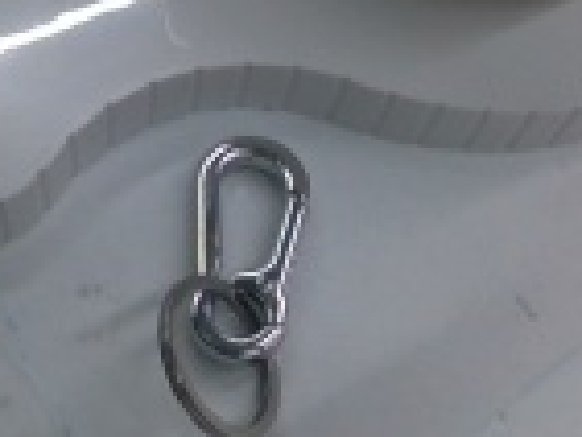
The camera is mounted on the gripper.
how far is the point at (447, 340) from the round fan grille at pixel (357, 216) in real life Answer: I don't see any round fan grille in this image.
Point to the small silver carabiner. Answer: (237, 286)
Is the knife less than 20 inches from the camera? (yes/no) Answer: I'd need a view that shows the knife, and this one doesn't.
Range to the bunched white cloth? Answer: There isn't a bunched white cloth in this view.
